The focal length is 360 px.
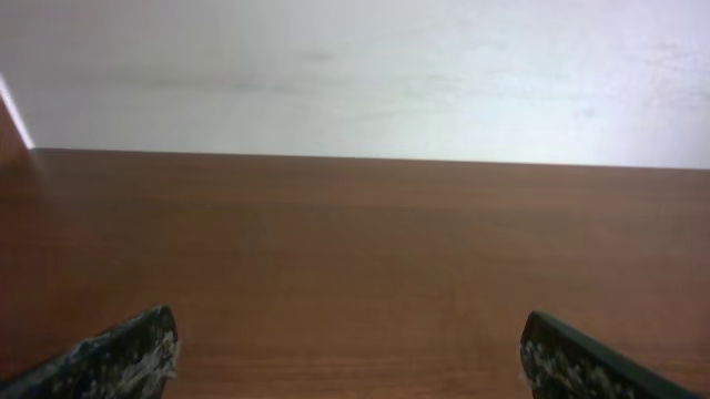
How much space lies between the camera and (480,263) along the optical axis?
0.426m

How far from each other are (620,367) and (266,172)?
0.558 meters

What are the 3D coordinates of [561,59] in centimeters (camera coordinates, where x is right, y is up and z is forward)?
(32.0, 21.9, 55.4)

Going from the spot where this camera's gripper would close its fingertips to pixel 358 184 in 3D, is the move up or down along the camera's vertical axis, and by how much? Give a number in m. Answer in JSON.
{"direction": "up", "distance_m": 0.058}

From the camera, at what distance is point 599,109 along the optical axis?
59.7 cm

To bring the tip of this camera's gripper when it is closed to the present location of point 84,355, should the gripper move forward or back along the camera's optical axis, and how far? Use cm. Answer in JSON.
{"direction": "back", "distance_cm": 3.0}

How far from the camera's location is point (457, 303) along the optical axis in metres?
0.374

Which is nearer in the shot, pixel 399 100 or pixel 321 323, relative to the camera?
pixel 321 323

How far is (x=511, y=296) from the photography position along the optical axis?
0.384 metres

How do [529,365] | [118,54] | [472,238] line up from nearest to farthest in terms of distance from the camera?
[529,365] → [472,238] → [118,54]

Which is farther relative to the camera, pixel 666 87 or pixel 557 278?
pixel 666 87

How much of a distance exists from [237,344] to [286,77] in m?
0.408

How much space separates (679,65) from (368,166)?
0.511 m

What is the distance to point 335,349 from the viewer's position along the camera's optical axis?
32.4cm

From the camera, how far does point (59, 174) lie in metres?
0.553

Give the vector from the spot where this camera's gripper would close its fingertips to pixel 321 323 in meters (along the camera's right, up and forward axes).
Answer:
(-0.032, -0.085, 0.252)

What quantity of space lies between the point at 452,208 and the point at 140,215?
1.403 ft

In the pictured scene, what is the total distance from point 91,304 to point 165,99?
14.22 inches

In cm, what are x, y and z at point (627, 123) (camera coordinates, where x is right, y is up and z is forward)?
(46.5, 13.2, 61.0)

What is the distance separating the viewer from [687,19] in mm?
523

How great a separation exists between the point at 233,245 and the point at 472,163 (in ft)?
1.400

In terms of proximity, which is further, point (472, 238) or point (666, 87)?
point (666, 87)

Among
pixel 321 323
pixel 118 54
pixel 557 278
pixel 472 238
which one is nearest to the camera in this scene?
pixel 321 323

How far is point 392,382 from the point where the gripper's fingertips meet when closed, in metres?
0.239

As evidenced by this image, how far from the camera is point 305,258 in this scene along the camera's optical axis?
1.379ft

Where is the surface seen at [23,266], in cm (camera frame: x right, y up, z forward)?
(-36.3, -7.2, 39.0)

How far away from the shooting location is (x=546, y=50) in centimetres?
54.7
